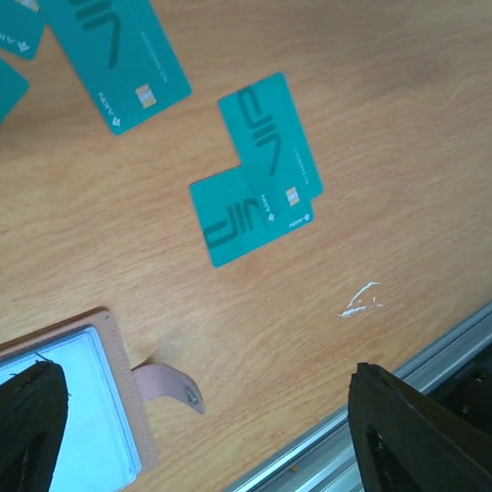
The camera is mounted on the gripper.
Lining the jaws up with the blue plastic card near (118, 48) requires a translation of 4.8 cm to the left and 7.2 cm up.
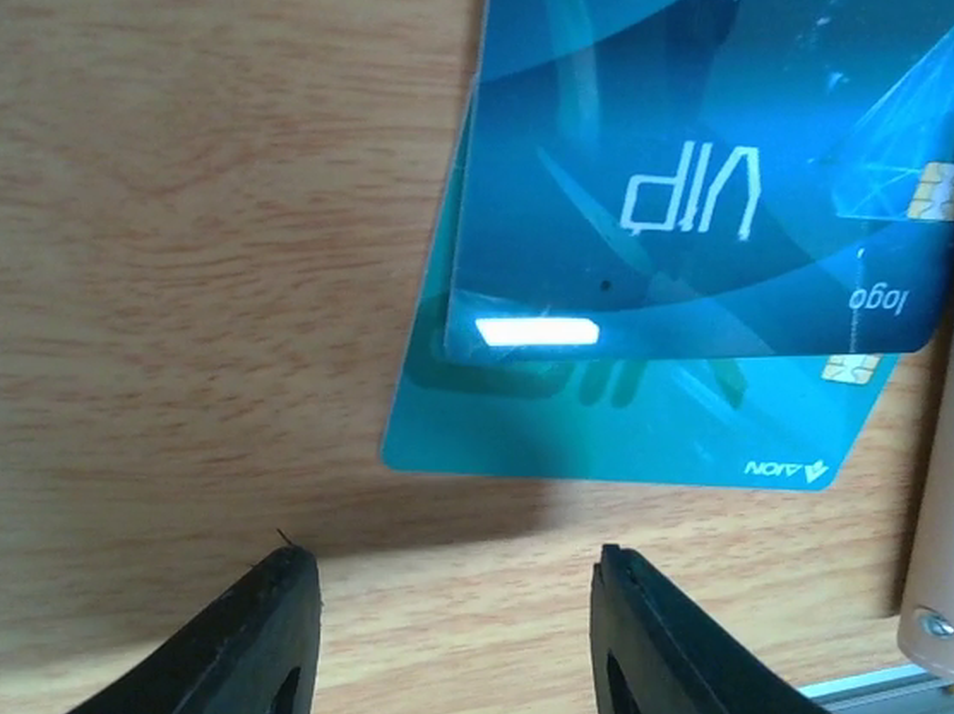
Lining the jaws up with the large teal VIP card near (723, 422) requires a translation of 4.3 cm to the right and 1.5 cm up.
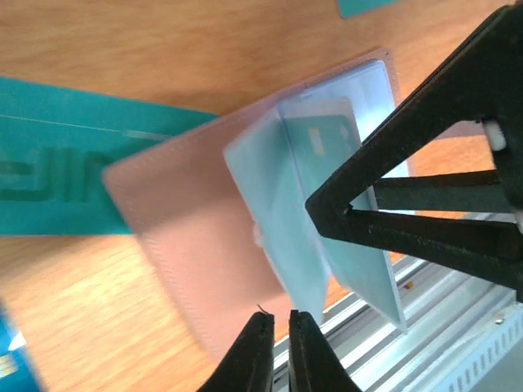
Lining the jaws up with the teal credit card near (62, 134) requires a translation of 7.9 cm to the left and 4.3 cm up.
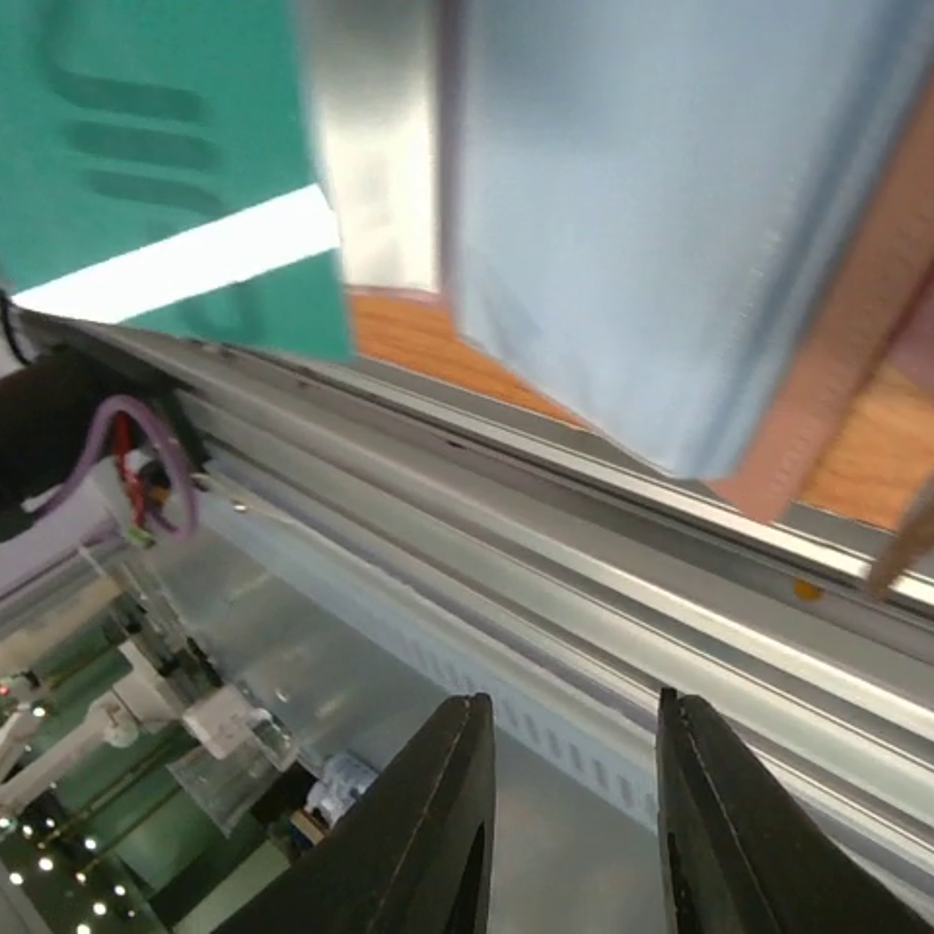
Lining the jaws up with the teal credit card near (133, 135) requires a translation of 5.3 cm to the left and 6.8 cm up.
